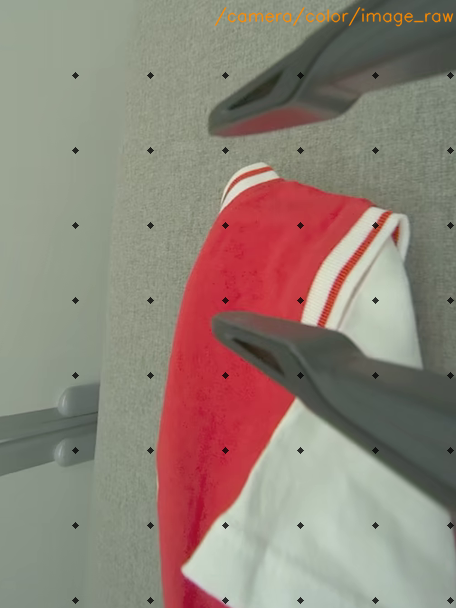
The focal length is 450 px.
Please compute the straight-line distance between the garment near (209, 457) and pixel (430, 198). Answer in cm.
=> 14.6 centimetres
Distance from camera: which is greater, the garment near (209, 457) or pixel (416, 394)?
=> the garment near (209, 457)
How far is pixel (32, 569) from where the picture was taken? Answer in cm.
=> 62.2 centimetres
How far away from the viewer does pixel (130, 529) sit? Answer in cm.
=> 32.9 centimetres
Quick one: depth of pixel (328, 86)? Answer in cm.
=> 7.7 centimetres
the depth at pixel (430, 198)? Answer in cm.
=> 19.7 centimetres
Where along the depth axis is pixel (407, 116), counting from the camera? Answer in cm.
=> 20.3 centimetres
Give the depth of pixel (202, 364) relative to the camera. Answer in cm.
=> 20.3 centimetres
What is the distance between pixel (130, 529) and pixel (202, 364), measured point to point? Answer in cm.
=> 19.0 centimetres
